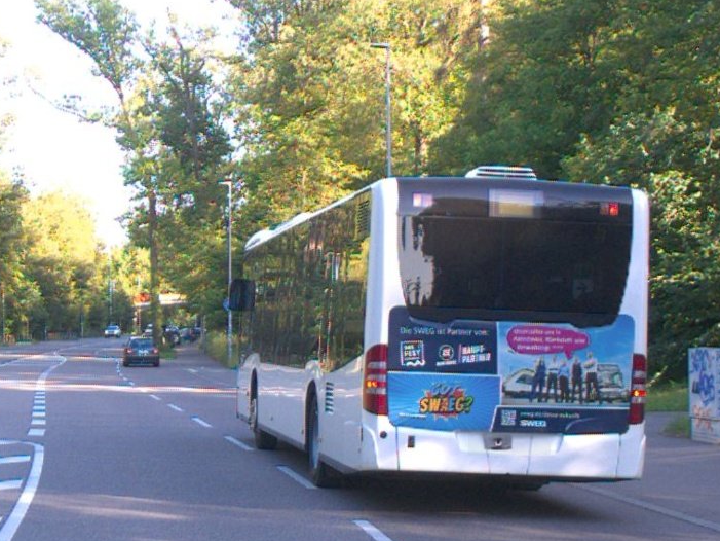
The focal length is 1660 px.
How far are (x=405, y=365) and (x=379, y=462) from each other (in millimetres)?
825

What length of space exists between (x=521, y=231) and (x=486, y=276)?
0.45 meters

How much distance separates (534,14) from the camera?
5982cm

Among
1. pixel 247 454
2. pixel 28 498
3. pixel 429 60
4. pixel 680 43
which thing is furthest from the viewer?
pixel 429 60

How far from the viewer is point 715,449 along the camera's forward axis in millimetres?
24450

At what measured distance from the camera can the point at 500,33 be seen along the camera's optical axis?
2432 inches

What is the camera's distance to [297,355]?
19.6m

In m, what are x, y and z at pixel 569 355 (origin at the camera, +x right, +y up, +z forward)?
(1.72, -0.67, 14.09)

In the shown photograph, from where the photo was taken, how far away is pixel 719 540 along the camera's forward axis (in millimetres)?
13443

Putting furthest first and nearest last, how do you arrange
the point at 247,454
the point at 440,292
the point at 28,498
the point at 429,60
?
the point at 429,60, the point at 247,454, the point at 28,498, the point at 440,292

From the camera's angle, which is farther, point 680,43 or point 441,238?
point 680,43

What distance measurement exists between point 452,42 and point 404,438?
62.0 m

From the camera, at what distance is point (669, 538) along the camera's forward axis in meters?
13.5

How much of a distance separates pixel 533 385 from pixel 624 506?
2466 millimetres

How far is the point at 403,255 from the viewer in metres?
13.9

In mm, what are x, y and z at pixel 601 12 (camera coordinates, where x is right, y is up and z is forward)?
(7852, 8047, 56515)

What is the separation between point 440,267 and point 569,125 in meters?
42.6

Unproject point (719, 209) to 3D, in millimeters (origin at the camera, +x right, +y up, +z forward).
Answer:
(8340, 1336, 40368)

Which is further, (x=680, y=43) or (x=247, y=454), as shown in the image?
(x=680, y=43)

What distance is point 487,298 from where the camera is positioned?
1391 cm

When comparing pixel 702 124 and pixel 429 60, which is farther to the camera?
pixel 429 60

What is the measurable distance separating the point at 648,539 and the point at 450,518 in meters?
1.89

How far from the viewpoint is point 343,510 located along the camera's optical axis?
14820 mm
